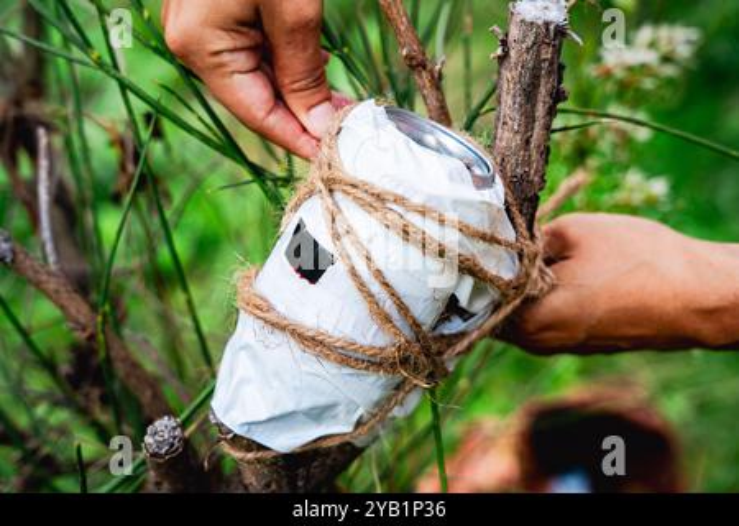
What would you say the width of the white wrapped can located at (330, 298) is, in millimetres? Leave out the unit.

71

What depth does the camera see the white wrapped can located at (330, 298) at, in millimetres? Leave out the unit.

488

Check the length of the white wrapped can located at (330, 298). (in millimetres) Leave out the unit.

126

